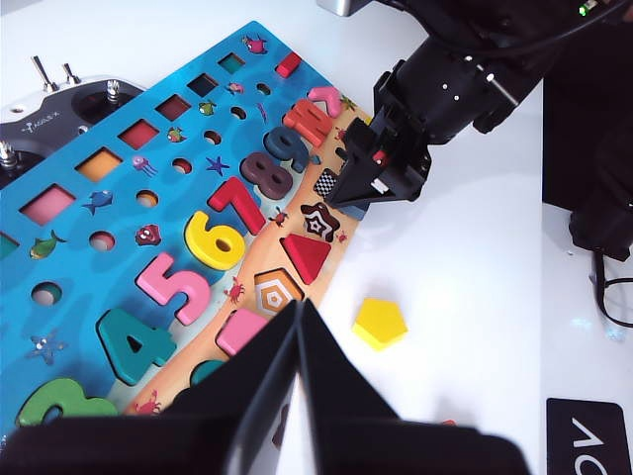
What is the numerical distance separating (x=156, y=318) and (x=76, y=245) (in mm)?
58

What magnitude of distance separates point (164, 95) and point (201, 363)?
0.666ft

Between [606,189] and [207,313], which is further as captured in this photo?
[606,189]

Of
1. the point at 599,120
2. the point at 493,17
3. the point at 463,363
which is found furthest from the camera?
the point at 599,120

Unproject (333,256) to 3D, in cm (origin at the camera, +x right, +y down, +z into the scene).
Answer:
(0.7, 1.4, 34.0)

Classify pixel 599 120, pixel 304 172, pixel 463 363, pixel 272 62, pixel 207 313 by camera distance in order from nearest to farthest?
pixel 207 313
pixel 463 363
pixel 304 172
pixel 272 62
pixel 599 120

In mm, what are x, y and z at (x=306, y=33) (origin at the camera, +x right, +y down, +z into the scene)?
(-23, -254, 557)

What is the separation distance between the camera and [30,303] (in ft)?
0.722

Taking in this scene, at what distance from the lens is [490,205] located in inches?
17.15

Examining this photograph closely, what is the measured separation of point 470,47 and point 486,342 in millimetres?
205

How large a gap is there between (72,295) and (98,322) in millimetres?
19

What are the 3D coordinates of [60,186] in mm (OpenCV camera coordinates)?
(-150, -30, 257)

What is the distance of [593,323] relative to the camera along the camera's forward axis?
1.385 ft

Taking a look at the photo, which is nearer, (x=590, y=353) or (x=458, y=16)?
(x=458, y=16)

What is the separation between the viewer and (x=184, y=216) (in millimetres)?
288

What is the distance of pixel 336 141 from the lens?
414 mm

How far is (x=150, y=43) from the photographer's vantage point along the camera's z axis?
0.429m

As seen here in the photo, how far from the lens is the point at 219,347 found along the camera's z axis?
0.257 meters

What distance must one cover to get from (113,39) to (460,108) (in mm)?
328

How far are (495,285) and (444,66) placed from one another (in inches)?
7.55

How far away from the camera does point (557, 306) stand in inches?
16.77

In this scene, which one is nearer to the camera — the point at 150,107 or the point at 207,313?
the point at 207,313

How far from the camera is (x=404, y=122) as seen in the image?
277 mm
